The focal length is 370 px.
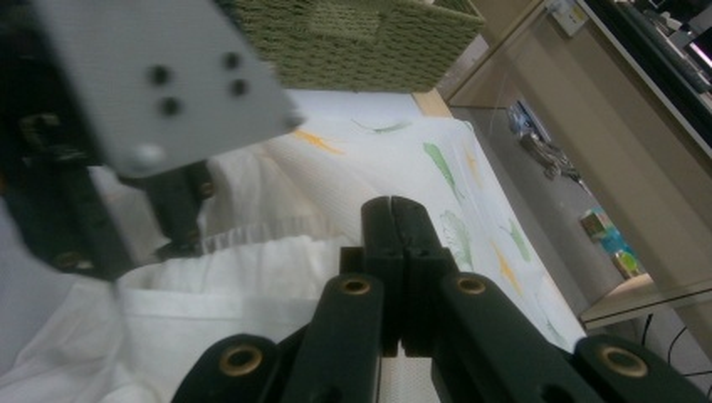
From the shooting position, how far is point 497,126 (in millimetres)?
2090

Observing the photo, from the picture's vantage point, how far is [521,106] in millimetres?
2082

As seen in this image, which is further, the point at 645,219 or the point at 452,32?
the point at 645,219

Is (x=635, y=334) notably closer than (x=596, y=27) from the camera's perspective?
No

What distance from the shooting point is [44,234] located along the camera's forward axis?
0.119 meters

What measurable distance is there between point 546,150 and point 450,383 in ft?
7.419

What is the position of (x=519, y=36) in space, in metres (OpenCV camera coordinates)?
(0.696, -0.701, 1.537)

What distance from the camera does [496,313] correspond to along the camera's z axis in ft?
0.204

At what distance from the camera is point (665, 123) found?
1.208 meters

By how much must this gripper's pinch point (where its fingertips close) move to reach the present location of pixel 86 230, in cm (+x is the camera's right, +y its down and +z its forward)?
(-10.0, 0.3, 1.1)

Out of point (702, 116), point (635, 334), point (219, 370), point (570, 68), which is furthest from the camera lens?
point (635, 334)

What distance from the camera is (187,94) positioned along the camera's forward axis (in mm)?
96

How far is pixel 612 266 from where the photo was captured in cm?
192.7

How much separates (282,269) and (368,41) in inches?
10.17

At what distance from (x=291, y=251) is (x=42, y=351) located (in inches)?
5.51

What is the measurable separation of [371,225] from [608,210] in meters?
1.620

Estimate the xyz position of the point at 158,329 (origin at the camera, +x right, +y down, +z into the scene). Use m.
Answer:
(-0.103, 0.067, 0.190)

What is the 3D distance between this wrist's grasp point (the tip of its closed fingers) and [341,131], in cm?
29.1

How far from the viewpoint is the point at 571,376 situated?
0.048m

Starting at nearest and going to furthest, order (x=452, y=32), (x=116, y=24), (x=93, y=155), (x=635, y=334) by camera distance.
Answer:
(x=116, y=24)
(x=93, y=155)
(x=452, y=32)
(x=635, y=334)

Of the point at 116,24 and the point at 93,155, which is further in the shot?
the point at 93,155

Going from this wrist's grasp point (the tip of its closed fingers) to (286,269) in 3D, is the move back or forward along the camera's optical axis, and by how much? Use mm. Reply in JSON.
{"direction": "forward", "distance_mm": 128}

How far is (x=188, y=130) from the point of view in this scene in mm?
98

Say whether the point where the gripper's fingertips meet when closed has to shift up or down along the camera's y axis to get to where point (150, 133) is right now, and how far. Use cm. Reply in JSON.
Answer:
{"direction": "up", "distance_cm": 2.4}

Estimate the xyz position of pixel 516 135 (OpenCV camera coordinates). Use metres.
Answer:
(0.936, -0.386, 2.116)

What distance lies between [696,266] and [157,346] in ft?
5.301

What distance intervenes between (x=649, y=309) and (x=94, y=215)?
5.997 feet
